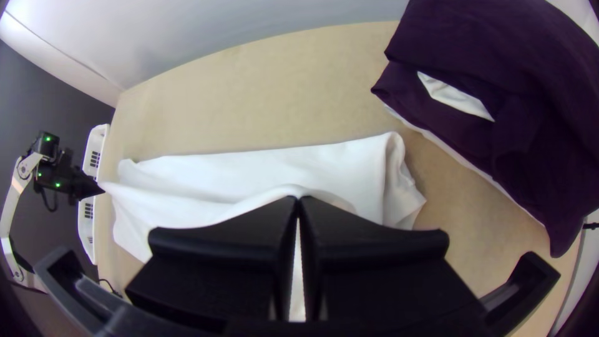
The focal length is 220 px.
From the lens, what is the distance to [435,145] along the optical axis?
20.0 centimetres

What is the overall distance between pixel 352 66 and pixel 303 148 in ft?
0.414

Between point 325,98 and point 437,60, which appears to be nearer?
point 437,60

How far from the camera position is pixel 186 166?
0.963ft

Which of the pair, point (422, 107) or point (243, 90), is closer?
point (422, 107)

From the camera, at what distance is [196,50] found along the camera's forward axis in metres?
0.559

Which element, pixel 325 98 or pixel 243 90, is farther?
pixel 243 90

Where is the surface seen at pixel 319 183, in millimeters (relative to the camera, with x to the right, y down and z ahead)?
(20, 41, 217)

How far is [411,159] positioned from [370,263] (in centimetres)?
19.9

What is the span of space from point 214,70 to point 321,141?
0.846 ft

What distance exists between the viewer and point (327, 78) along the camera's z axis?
271mm

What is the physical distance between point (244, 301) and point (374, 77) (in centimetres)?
26.6

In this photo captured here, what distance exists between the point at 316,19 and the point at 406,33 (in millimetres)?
359

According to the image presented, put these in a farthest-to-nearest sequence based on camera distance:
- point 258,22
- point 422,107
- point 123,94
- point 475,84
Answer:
1. point 123,94
2. point 258,22
3. point 422,107
4. point 475,84

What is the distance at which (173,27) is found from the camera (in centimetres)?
45.7

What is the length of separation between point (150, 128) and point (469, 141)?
0.554 m

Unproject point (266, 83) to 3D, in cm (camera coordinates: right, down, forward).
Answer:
(-4.9, -8.7, 30.6)

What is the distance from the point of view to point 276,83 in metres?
0.300

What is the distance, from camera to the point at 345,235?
4.8cm

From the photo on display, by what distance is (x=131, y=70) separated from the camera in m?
0.666

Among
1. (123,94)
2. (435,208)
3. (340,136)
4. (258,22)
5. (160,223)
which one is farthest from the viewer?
(123,94)

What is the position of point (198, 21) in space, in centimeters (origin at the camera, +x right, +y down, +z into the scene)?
(-26.2, -31.2, 44.2)

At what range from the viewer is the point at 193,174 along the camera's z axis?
0.286 meters
